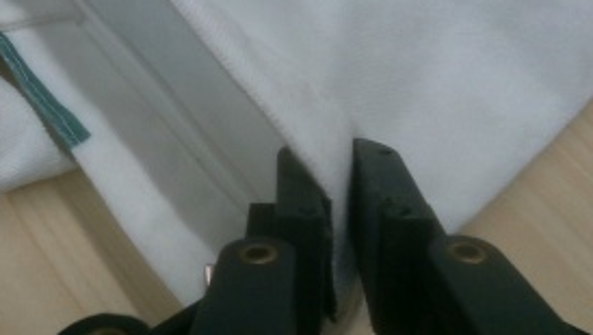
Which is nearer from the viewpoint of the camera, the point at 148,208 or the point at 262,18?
the point at 148,208

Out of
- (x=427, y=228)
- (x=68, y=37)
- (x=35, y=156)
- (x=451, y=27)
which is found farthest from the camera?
(x=451, y=27)

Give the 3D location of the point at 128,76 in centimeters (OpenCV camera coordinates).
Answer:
(-4.8, -2.6, 13.3)

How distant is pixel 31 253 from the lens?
12.4cm

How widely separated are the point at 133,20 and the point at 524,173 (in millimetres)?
143

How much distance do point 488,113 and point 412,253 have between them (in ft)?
0.349

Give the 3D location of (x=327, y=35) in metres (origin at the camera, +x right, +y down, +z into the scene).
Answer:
(0.011, -0.045, 0.157)

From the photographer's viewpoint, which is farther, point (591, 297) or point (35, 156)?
point (591, 297)

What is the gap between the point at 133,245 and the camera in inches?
4.35

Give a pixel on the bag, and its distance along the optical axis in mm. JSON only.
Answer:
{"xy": [481, 24], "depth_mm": 174}

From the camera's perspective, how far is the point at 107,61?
134mm

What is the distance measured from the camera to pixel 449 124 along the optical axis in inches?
6.24

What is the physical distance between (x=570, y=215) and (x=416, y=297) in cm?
11.9

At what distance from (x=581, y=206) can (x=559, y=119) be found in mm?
32

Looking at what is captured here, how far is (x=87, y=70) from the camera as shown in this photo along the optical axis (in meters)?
0.129

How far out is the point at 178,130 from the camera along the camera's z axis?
5.06 inches

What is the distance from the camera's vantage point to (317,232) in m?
0.076

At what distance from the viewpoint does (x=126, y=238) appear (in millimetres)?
113
